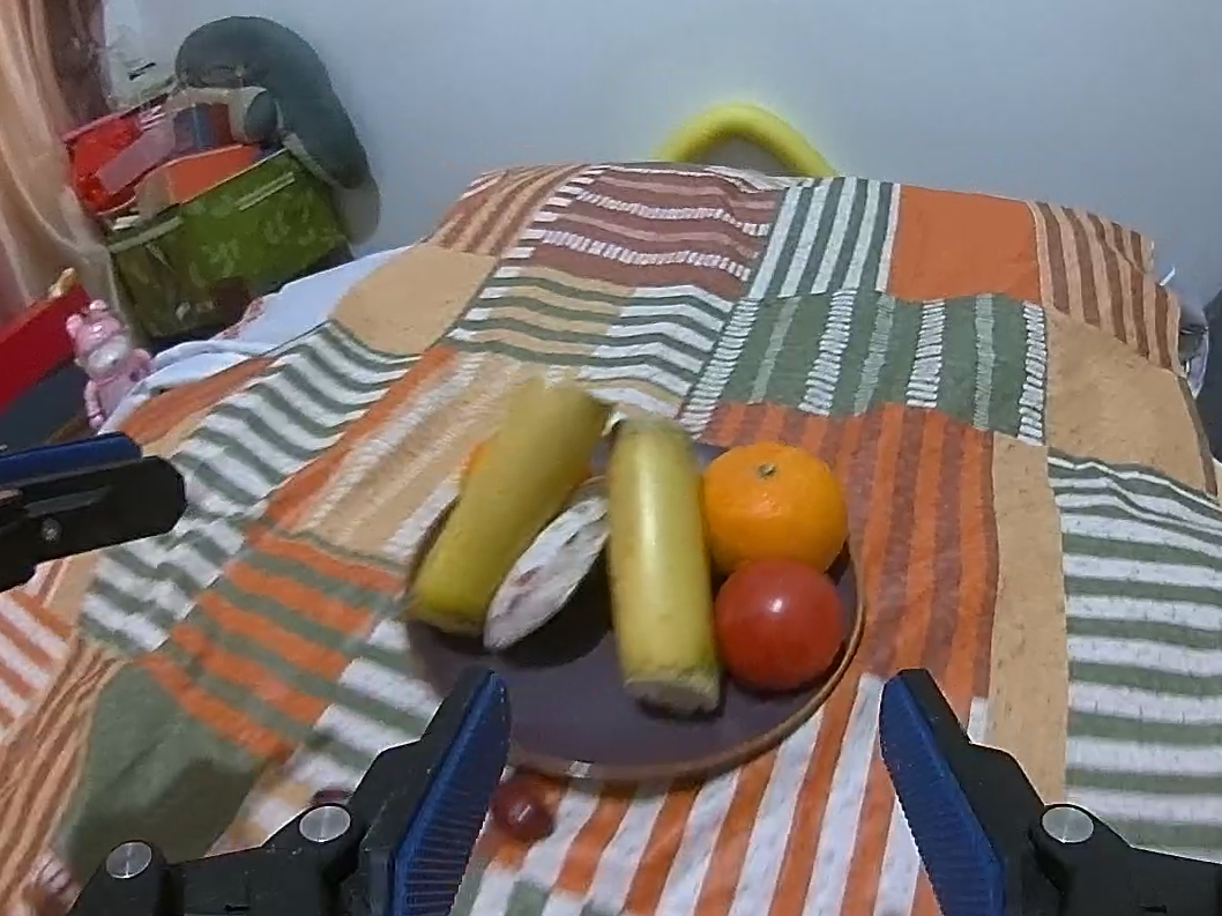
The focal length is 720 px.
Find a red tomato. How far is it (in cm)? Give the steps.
Position in the image: (779, 611)
Edge pixels: (780, 559), (780, 690)
Apparent size = 690 − 559 = 131 px
Real size ≈ 4.8 cm
Distance from the camera = focal length × real size / apparent size = 720 × 4.8 / 131 = 26.4 cm
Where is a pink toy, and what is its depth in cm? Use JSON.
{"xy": [111, 360], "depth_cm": 75.6}
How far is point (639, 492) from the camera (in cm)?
26.8
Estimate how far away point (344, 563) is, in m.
0.328
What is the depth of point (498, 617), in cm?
26.3
